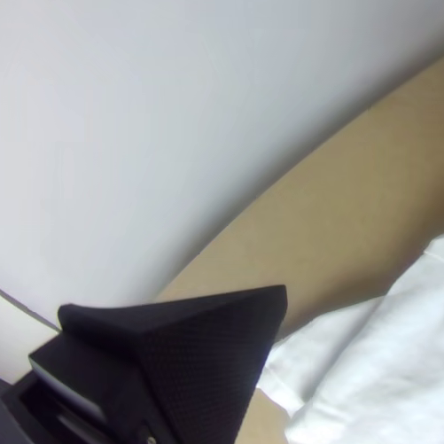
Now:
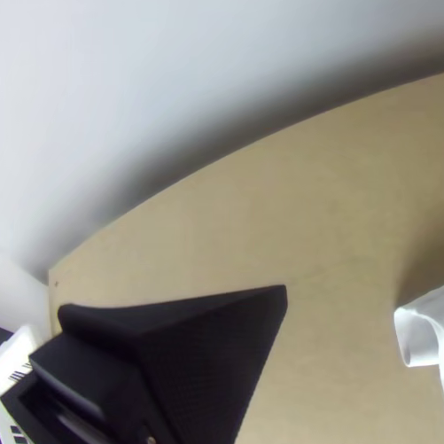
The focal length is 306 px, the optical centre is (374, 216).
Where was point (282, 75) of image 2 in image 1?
[263, 160]
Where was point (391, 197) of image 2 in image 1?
[320, 217]
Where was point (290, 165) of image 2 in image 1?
[264, 218]
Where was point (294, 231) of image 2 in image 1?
[269, 254]
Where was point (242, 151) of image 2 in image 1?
[238, 219]
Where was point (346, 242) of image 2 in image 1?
[297, 251]
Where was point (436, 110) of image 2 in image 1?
[348, 149]
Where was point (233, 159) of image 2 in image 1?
[233, 225]
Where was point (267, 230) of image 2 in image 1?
[255, 259]
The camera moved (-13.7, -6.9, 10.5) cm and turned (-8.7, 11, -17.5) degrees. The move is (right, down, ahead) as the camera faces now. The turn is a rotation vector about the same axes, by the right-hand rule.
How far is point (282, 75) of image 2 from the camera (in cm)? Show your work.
Same point in image 1: (263, 160)
Lens distortion: too large to triangulate
Depth ≈ 41.7 cm
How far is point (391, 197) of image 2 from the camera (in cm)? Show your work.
Same point in image 1: (320, 217)
Lens distortion: small
With the camera's turn undone = (320, 217) rotated by (8.7, -11, 17.5) degrees = (266, 143)
Parallax in x = 266 - 391 = -125 px
Pixels from centre = 266 - 374 = -108 px
Depth = (focal length · move right - pixels from centre · move ahead) / parallax = (306 · (-13.7) - (-108) · 10.5) / (-125) = (-4192.2 - (-1134)) / (-125) = -3058.2 / (-125) = 24.5 cm
